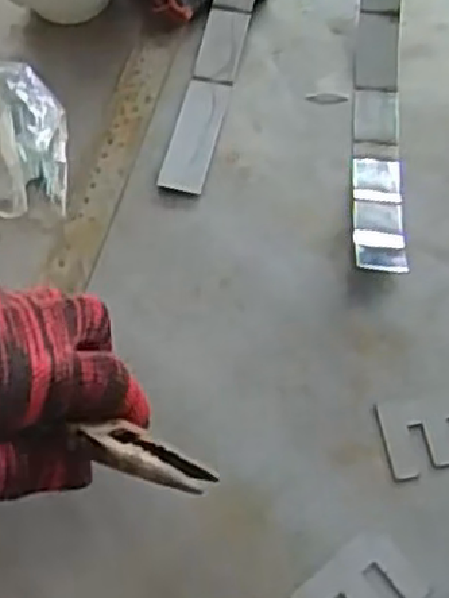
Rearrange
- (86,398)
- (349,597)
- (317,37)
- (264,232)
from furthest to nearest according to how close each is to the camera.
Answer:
(317,37) > (264,232) > (349,597) > (86,398)

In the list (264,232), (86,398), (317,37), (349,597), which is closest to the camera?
(86,398)

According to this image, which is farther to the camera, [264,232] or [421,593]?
[264,232]

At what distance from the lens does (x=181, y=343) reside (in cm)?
48.0

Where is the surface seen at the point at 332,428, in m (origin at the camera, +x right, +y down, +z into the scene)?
(0.053, 0.063, 0.470)

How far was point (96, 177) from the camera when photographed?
52.1cm

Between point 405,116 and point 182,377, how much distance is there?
20.5cm

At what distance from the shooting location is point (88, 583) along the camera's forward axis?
1.454ft

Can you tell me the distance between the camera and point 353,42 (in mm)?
561

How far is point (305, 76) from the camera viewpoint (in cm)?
55.2

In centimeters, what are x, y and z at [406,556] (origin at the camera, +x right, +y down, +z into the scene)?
(8.3, 11.6, 44.4)

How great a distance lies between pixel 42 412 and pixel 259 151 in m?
0.231

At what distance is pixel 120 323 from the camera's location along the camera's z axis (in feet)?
1.593

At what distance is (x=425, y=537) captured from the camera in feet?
1.467

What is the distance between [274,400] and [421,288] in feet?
0.331

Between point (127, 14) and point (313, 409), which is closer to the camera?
point (313, 409)

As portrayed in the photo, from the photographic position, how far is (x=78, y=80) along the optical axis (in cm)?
55.0

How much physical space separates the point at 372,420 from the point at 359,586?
0.077m

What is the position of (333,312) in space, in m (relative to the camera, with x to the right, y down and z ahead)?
(0.058, 0.006, 0.496)

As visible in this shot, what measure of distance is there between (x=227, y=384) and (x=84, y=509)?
91 mm

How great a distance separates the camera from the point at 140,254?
50.3cm

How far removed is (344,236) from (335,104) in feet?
0.289
